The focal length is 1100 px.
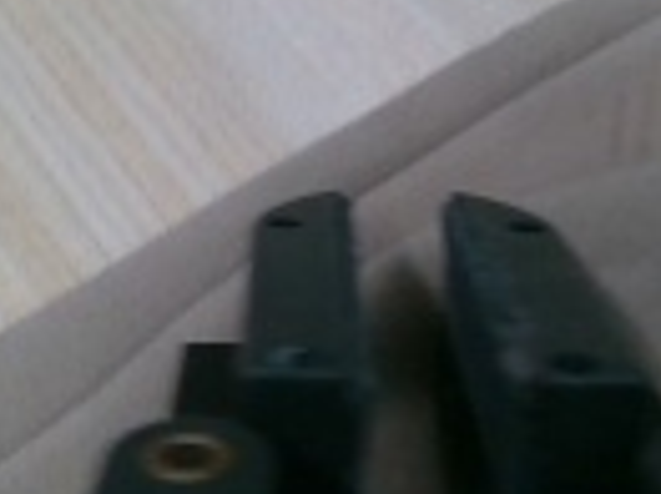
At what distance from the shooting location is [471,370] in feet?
0.266

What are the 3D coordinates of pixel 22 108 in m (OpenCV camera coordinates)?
(-0.039, -0.018, 0.137)

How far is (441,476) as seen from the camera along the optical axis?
90mm

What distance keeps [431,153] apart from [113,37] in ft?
0.173

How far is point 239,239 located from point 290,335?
0.126ft

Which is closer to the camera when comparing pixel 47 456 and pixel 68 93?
pixel 47 456

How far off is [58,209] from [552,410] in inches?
3.13

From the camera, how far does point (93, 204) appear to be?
13.1 centimetres

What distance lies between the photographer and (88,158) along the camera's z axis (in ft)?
0.438

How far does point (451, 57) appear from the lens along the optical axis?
0.452ft

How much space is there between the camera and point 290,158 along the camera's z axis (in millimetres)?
131

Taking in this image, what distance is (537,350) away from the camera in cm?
7.1

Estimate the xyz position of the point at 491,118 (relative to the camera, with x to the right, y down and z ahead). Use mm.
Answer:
(16, -13, 107)

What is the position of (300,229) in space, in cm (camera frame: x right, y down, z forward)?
(-0.3, -0.2, 9.1)

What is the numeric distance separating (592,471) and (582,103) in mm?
46

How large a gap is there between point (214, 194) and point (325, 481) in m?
0.065

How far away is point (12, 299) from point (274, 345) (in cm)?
6.4

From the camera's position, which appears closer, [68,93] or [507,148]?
[507,148]

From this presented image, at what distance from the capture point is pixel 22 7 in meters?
0.142

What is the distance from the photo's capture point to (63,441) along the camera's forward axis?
0.095 metres
